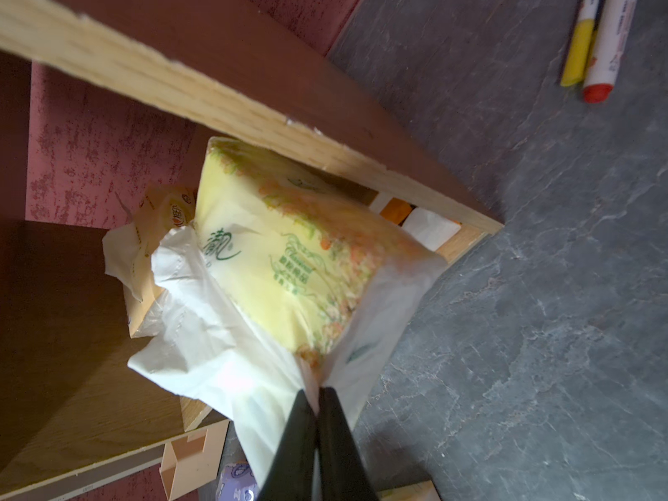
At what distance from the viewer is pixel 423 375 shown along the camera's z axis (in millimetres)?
294

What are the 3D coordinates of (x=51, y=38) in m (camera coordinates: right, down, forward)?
(-0.056, -0.040, 0.051)

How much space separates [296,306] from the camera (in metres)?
0.10

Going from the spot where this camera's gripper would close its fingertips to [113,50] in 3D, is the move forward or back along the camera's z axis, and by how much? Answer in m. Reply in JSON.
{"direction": "back", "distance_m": 0.039}

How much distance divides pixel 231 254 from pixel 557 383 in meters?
0.25

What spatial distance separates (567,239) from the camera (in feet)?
0.74

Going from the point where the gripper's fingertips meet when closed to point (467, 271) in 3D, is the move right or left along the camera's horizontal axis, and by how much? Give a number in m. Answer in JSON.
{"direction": "right", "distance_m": 0.130}

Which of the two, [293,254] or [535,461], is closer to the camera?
[293,254]

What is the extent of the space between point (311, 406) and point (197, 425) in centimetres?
25.5

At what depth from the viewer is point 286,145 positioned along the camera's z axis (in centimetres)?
9.3

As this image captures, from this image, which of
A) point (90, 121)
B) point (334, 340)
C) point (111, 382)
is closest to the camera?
point (334, 340)

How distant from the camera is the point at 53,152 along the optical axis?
400mm

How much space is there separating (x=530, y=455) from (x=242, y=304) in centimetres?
25.8

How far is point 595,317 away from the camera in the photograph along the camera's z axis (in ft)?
0.70

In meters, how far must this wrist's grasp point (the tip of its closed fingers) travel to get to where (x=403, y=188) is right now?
0.10

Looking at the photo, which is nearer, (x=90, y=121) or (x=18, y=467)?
(x=18, y=467)

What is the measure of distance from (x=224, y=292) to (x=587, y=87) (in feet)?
0.91

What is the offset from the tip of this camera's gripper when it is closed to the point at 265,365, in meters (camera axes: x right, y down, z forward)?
(-0.018, -0.010, 0.006)

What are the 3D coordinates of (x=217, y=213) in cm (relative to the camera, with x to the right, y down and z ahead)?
(-5.4, -1.6, 12.7)

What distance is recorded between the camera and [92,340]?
0.27m

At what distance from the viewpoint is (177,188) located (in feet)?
0.93

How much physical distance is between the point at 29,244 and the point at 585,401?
0.53m

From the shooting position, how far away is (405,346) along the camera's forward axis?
31.0 cm

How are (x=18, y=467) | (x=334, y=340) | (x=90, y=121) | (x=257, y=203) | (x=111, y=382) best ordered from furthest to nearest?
(x=90, y=121), (x=111, y=382), (x=18, y=467), (x=257, y=203), (x=334, y=340)

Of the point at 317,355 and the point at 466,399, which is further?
the point at 466,399

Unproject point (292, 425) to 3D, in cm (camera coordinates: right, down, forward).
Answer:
(-1.2, 4.4, 7.6)

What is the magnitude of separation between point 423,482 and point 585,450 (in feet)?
0.44
